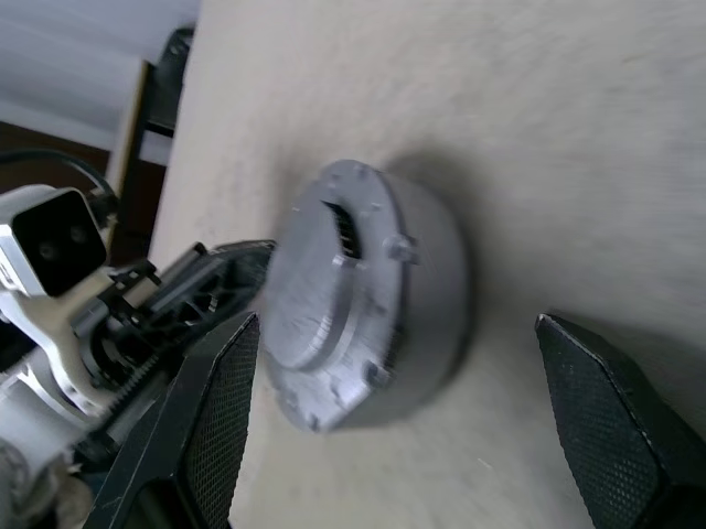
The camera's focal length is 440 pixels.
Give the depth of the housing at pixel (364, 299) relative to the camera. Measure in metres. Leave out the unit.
0.108
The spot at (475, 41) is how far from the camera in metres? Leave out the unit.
0.134
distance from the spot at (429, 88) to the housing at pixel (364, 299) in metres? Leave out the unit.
0.083
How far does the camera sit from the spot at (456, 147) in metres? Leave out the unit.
0.133
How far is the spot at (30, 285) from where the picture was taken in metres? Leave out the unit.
0.179
